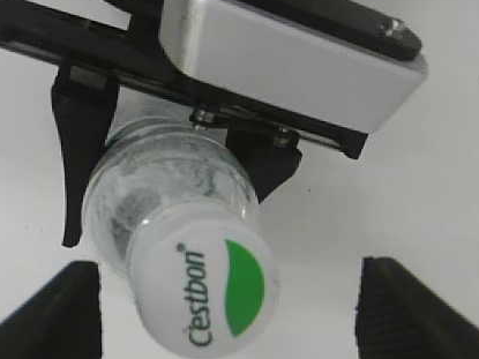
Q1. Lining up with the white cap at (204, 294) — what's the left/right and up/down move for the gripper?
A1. 6 millimeters left; 7 millimeters up

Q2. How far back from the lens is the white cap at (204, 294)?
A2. roughly 111 millimeters

